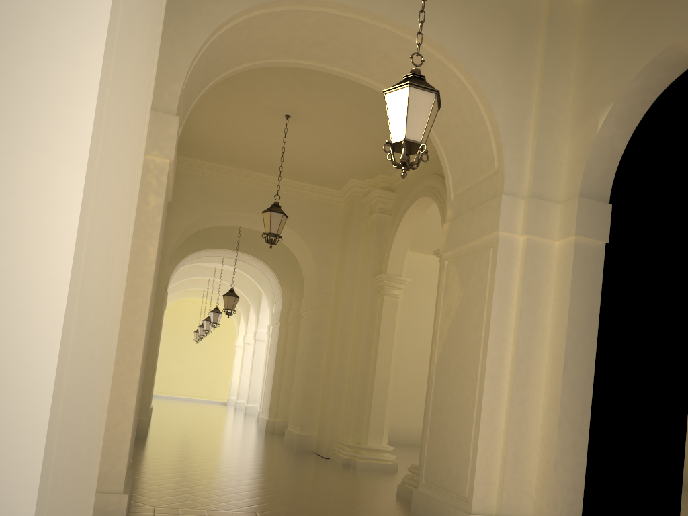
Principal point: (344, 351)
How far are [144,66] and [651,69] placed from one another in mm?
5607

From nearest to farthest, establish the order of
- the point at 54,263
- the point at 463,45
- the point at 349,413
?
the point at 54,263
the point at 463,45
the point at 349,413

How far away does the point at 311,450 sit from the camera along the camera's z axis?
47.8 feet

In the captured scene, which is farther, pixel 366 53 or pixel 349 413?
pixel 349 413

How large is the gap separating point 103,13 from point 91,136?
258 millimetres

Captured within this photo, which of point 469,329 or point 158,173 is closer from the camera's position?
point 158,173

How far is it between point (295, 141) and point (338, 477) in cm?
685

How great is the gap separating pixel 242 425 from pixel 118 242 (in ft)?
62.5

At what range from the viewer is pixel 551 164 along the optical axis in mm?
6752

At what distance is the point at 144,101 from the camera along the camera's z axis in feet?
7.39

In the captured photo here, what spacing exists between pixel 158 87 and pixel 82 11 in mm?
4911

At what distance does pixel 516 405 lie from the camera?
6.52 metres

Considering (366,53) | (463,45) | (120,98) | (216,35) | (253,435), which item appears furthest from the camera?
(253,435)

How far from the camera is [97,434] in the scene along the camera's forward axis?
7.16 ft

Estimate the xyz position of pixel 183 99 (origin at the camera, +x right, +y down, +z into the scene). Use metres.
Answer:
(-1.67, -2.63, 6.12)

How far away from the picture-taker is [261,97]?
10.4 m

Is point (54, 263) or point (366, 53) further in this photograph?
point (366, 53)

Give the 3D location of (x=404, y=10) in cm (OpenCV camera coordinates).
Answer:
(66, -370, 638)

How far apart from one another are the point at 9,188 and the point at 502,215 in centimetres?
610

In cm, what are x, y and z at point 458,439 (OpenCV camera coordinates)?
(135, 102, 691)

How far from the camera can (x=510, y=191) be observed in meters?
6.70

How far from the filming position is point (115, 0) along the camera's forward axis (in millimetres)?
1268

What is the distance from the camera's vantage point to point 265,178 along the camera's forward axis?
14337 millimetres
